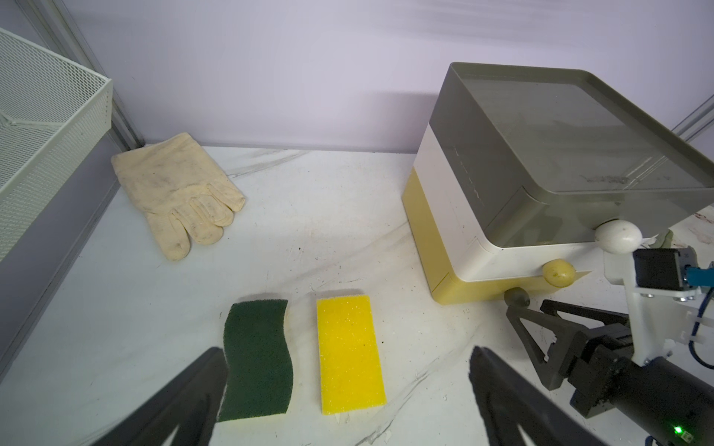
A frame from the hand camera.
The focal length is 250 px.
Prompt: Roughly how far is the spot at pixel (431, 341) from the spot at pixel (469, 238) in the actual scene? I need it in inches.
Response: 5.7 inches.

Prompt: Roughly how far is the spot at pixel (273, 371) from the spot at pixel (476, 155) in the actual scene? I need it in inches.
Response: 11.7 inches.

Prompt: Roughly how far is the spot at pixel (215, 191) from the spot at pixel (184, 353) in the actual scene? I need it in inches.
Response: 9.0 inches.

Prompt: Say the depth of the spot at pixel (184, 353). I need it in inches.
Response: 11.4 inches.

